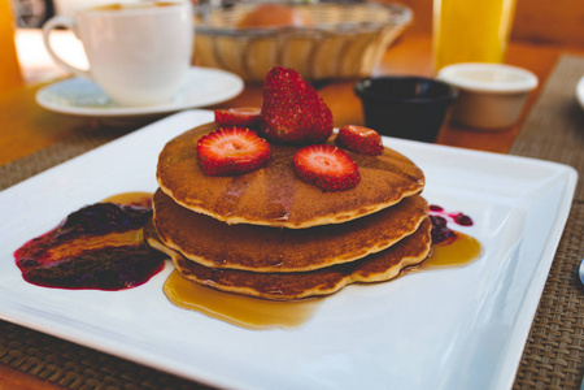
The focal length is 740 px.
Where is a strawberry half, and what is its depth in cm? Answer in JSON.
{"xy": [293, 109], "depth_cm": 35.1}
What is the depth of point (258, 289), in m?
0.319
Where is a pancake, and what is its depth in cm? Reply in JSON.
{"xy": [305, 280], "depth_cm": 32.3}
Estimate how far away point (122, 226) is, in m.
0.364
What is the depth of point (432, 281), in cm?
32.7
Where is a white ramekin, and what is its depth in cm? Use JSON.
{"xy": [488, 92], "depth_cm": 49.0}
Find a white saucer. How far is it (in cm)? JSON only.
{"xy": [101, 105], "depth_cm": 50.3}
